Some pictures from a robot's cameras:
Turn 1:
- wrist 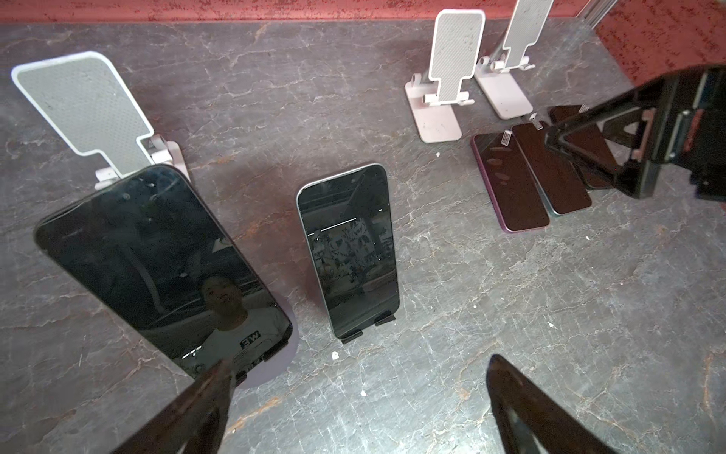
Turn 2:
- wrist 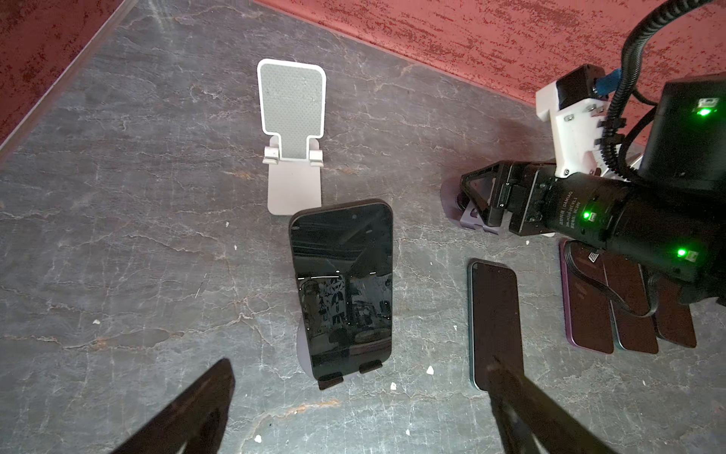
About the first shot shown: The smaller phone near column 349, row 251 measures 0.07 metres across.
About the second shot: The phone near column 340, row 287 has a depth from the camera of 0.19 metres.
